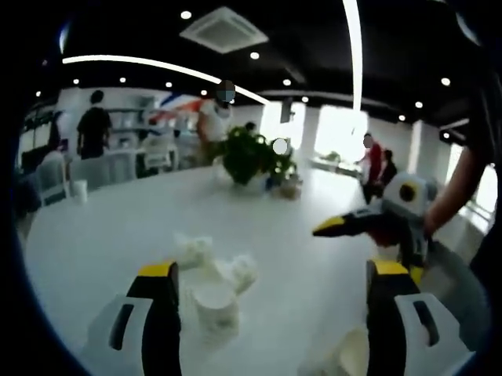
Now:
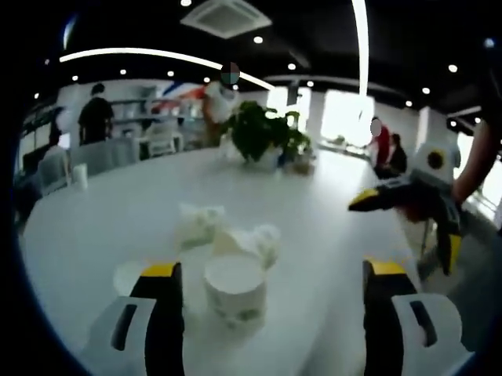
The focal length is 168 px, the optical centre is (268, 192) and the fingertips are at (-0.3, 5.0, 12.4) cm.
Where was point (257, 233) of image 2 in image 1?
[235, 262]
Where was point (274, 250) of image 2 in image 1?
[251, 275]
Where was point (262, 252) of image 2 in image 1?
[238, 278]
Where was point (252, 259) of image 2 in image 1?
[229, 285]
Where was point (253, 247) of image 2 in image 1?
[231, 275]
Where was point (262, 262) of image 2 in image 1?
[237, 286]
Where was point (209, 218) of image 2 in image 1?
[198, 248]
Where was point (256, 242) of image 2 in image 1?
[234, 271]
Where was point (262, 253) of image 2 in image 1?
[238, 279]
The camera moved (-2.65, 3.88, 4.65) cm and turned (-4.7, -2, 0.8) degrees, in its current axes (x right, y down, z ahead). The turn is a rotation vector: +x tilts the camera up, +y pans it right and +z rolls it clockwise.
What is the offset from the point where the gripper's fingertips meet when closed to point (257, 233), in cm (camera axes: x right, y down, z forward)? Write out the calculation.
Match in image 1: (235, 262)
Lens distortion: too large to triangulate
Estimated depth ≈ 21.8 cm
Right of the camera = (x − centre x) × depth / focal length = (257 − 268) × 21.8 / 168 = -1.4 cm
Down from the camera = (y − centre y) × depth / focal length = (233 − 192) × 21.8 / 168 = 5.3 cm
From the fingertips = (right, down, depth) − fingertips = (-1.4, 5.3, 21.8) − (-0.3, 5.0, 12.4) = (-1.1, 0.3, 9.4) cm
If I closed now, would that point be between the fingertips? no
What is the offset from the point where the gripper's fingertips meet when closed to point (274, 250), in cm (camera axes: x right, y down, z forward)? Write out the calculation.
Match in image 1: (251, 275)
Lens distortion: too large to triangulate
Estimated depth ≈ 22.9 cm
Right of the camera ≈ 1.0 cm
Down from the camera ≈ 8.2 cm
From the fingertips = (right, down, depth) − fingertips = (1.0, 8.2, 22.9) − (-0.3, 5.0, 12.4) = (1.3, 3.2, 10.5) cm
If I closed now, would that point be between the fingertips? no
